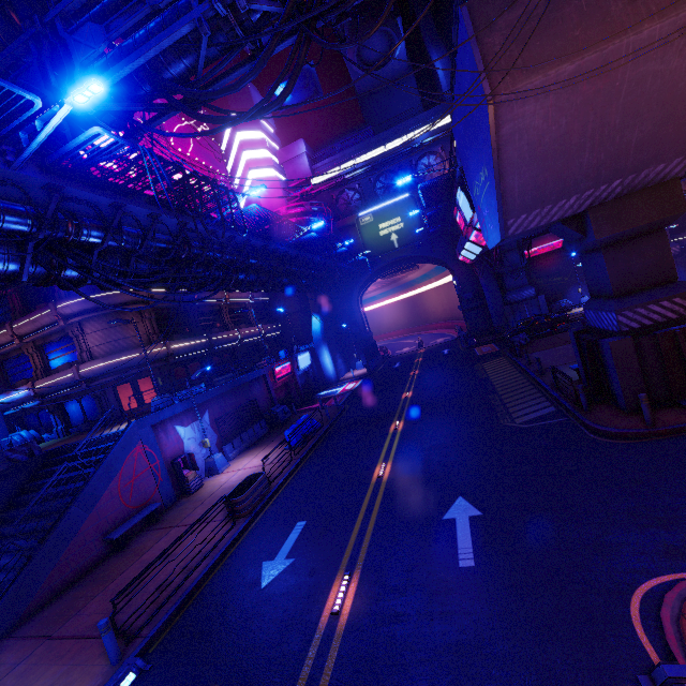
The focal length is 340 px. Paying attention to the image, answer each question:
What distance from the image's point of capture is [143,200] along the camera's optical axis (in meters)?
12.1

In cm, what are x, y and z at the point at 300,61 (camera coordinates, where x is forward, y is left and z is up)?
(841, 104, 690)

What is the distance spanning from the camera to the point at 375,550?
9.62 m

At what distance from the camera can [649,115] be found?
32.8 ft

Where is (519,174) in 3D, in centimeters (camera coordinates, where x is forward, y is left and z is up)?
(1123, -577, 553)

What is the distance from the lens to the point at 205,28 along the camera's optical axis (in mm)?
8086

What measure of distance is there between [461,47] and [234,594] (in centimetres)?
1752

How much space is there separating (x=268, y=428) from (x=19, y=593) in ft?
53.0

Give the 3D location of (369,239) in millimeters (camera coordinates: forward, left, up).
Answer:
(42094, -3223, 12694)

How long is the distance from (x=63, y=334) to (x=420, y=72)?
5842 centimetres

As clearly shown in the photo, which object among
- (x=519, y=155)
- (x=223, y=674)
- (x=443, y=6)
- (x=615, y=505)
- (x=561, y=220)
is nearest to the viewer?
(x=223, y=674)

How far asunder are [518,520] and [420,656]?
14.1 feet

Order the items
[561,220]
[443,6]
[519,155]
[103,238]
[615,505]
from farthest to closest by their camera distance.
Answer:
[443,6] > [561,220] > [103,238] > [519,155] > [615,505]

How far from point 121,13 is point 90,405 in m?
25.5

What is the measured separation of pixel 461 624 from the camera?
674 cm

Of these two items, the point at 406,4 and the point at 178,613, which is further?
the point at 406,4

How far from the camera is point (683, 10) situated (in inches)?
327

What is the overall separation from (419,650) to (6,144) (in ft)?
47.2

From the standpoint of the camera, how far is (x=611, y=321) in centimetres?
1288

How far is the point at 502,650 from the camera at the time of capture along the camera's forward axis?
19.8 feet

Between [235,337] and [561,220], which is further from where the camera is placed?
[235,337]

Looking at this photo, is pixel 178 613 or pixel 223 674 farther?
pixel 178 613

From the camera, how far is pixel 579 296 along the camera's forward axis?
38344 mm
